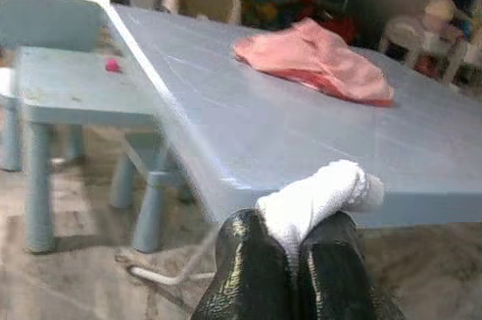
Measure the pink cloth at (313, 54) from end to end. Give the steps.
Actual size ≈ 22.7 cm
Edge pixels: (258, 35), (385, 79)
Size in the image = √((385 - 258)² + (79 - 35)²) = 134 px
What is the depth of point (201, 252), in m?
1.032
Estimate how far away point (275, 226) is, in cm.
8.0
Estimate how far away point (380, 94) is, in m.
0.627
